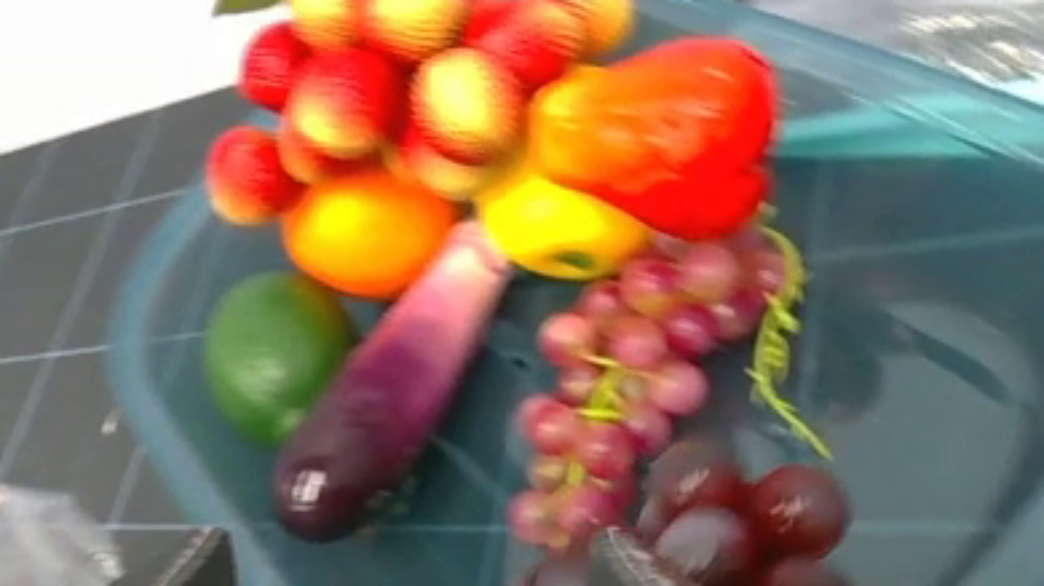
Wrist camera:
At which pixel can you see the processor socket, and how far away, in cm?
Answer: No processor socket visible.
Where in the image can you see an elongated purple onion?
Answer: (384, 389)
